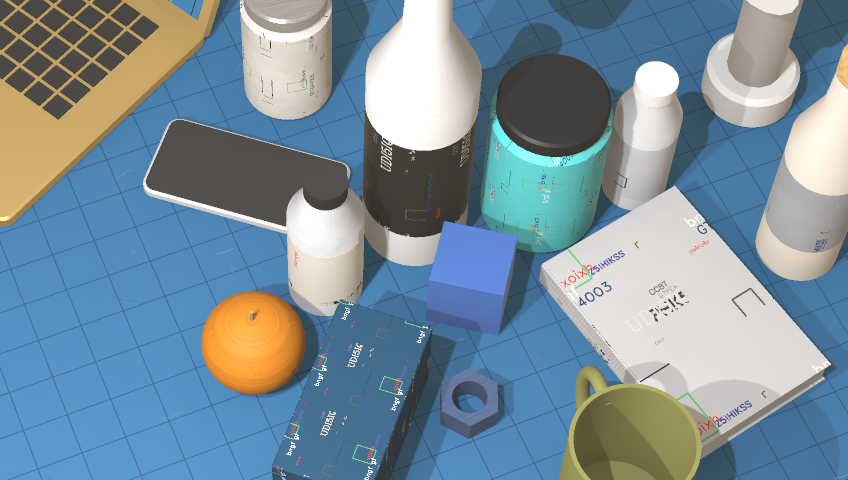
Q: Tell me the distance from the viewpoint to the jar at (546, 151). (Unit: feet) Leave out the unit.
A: 4.7
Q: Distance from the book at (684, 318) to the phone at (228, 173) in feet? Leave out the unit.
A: 1.1
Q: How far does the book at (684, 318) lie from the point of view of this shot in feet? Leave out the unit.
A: 4.9
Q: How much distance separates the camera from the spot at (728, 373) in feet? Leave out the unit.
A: 4.8
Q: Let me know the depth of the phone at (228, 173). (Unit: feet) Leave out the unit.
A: 5.1
